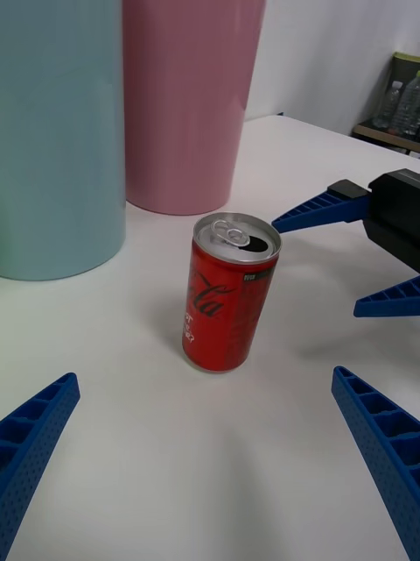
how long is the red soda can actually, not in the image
The true length of the red soda can, not its pixel size, is 11 cm.
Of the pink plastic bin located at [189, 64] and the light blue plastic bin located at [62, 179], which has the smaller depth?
Comparing how far the pink plastic bin located at [189, 64] and the light blue plastic bin located at [62, 179] are from the camera, the nearer is the light blue plastic bin.
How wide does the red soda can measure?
The red soda can is approximately 5 cm in width.
